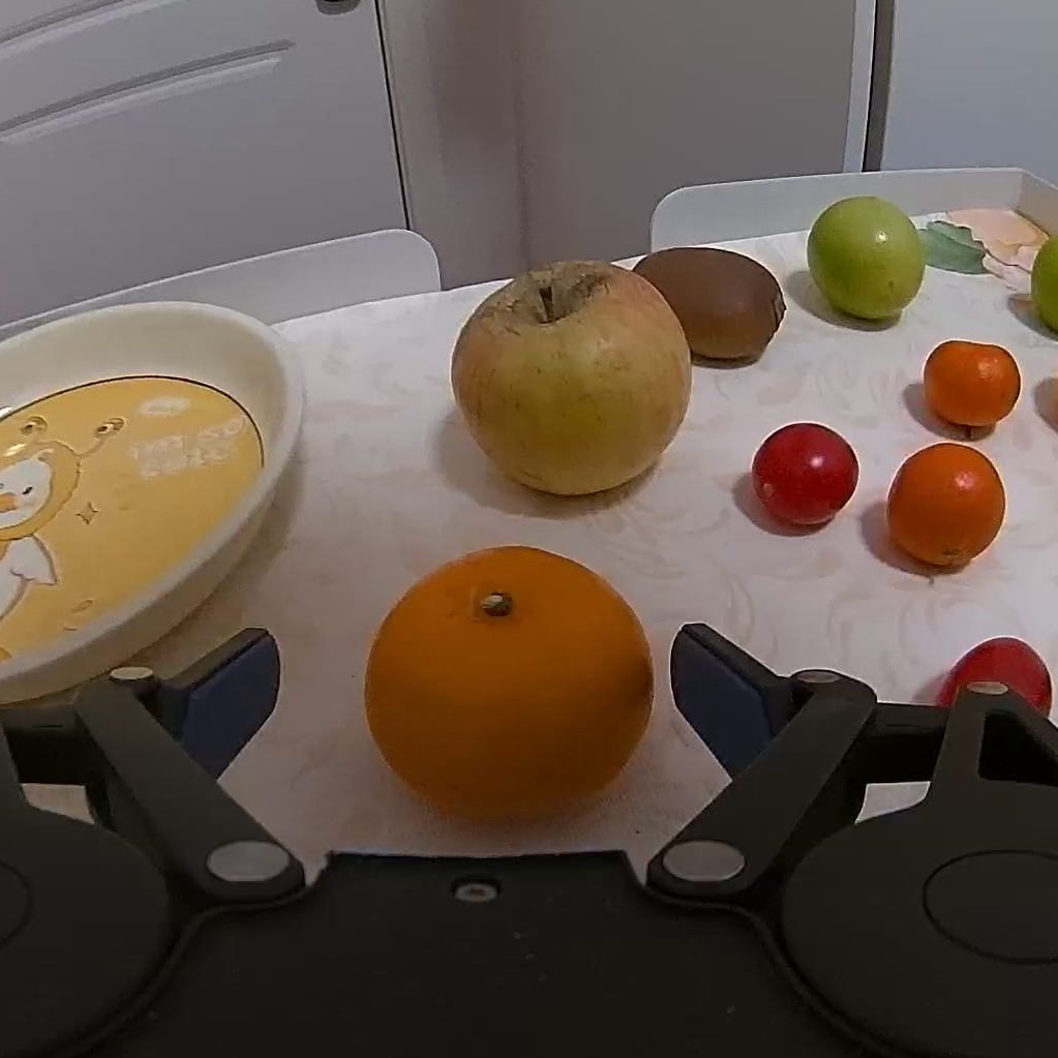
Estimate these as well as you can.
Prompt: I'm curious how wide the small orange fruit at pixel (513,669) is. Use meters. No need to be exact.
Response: Best guess: 0.06m.

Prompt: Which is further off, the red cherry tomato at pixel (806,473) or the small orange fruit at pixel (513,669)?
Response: The red cherry tomato, by depth.

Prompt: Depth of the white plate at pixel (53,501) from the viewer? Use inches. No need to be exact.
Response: 10in, roughly.

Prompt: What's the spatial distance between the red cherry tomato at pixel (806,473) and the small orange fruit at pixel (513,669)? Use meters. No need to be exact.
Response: Close to 0.12m.

